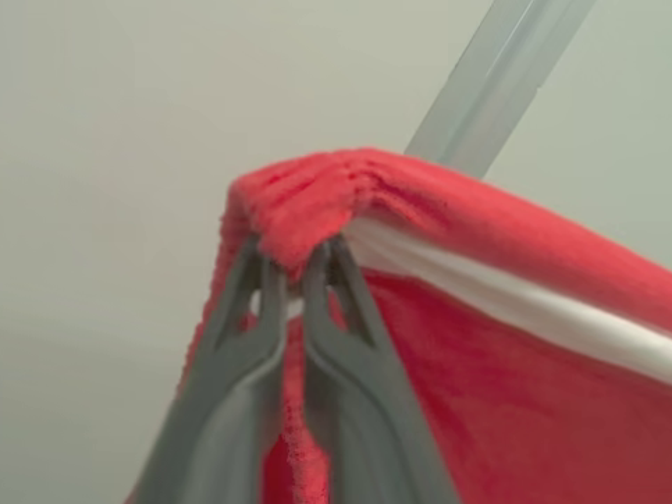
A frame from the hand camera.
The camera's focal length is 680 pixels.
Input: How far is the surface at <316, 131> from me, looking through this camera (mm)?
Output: Depth: 450 millimeters.
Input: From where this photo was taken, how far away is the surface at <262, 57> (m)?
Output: About 0.413 meters from the camera.
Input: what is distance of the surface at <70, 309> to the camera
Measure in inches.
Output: It's about 18.1 inches away.
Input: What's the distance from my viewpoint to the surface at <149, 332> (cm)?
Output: About 49.1 centimeters from the camera.
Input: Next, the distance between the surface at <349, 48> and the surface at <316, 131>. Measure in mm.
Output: Estimated: 58 millimeters.
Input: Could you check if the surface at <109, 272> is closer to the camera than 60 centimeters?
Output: Yes
